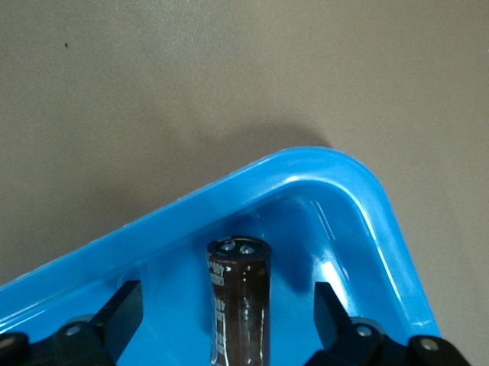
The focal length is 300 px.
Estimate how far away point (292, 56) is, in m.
0.13
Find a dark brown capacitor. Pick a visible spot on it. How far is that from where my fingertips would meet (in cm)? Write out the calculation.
Where the fingertips would meet: at (228, 298), depth ≈ 16.4 cm
Dark brown capacitor: at (238, 259), depth ≈ 12.2 cm
Forward = object depth - fingertip depth = 12.2 - 16.4 = -4.2 cm
Right of the fingertips ≈ 0.7 cm
Down from the fingertips ≈ -3.2 cm
Straight-line distance = √(forward² + right² + down²) = √((-4.2)² + 0.7² + (-3.2)²) = 5.3 cm
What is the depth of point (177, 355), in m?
0.16
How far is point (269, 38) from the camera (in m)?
0.13
